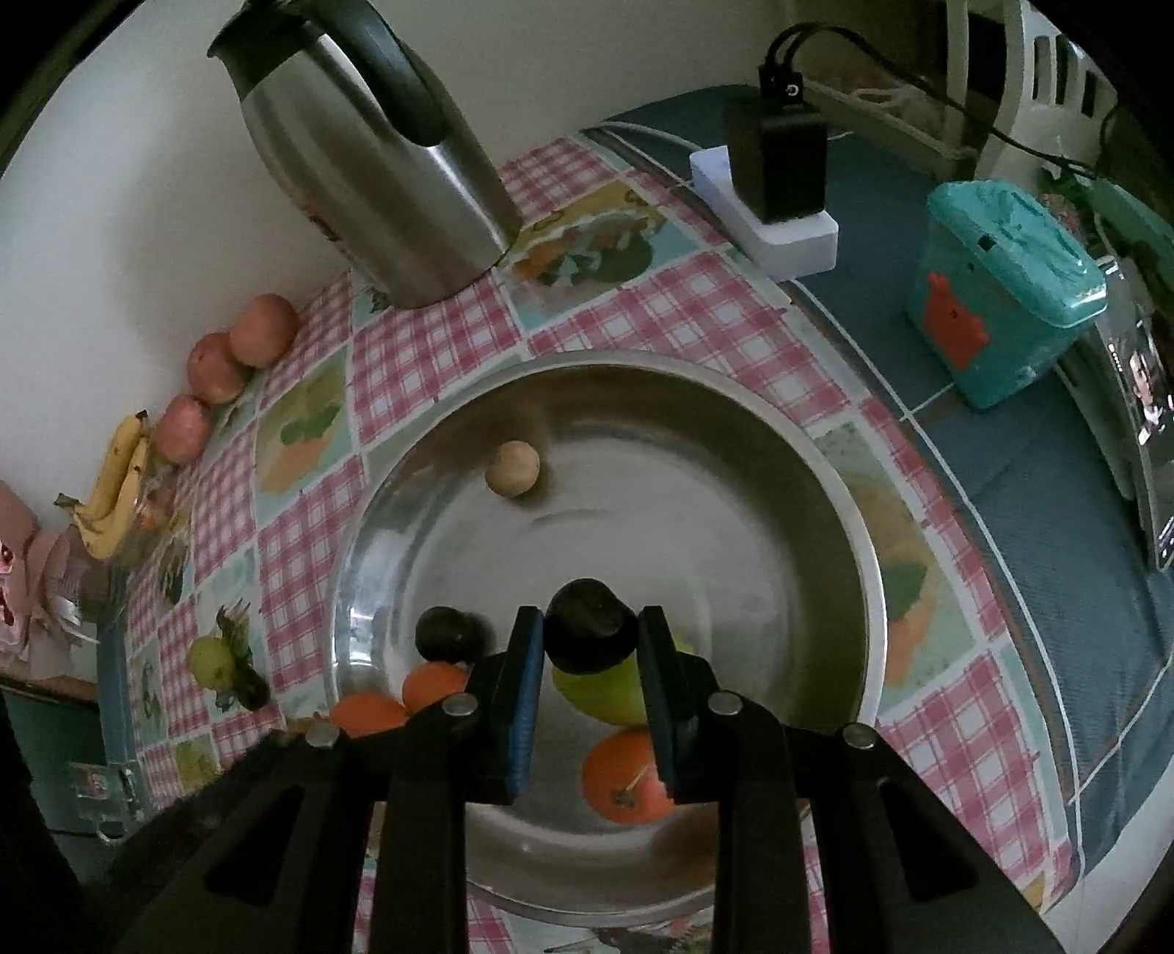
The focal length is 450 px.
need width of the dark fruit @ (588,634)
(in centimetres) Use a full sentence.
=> The dark fruit @ (588,634) is roughly 2.5 cm across.
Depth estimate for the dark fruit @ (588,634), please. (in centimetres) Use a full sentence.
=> The dark fruit @ (588,634) sits 11.4 cm from the camera.
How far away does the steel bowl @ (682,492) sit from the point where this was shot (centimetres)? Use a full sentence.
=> From the lens, the steel bowl @ (682,492) is about 18.1 cm away.
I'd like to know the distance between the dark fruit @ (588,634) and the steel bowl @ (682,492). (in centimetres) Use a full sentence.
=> Going straight from the dark fruit @ (588,634) to the steel bowl @ (682,492) covers 8.7 cm.
